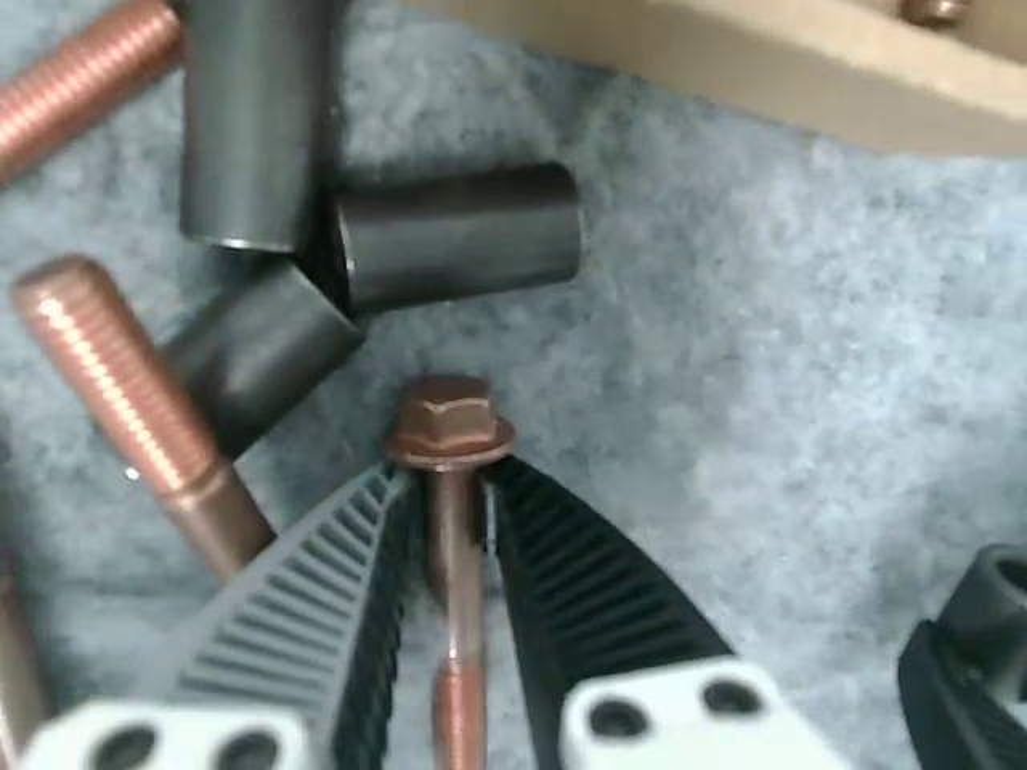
Q1. Please say which way the copper-coloured hex-head bolt located at (26, 706) must be moved horizontally for it to be centred in this photo.
A) left B) right
A1. B)

Q2. In the image, should the copper-coloured hex-head bolt located at (26, 706) move up or down to reach the copper bolt located at (69, 300)?
A) down B) up
A2. B)

Q3. Identify the direction, left or right, in which the copper bolt located at (69, 300) must move to be horizontally centred in the picture.
A) left B) right
A3. B)

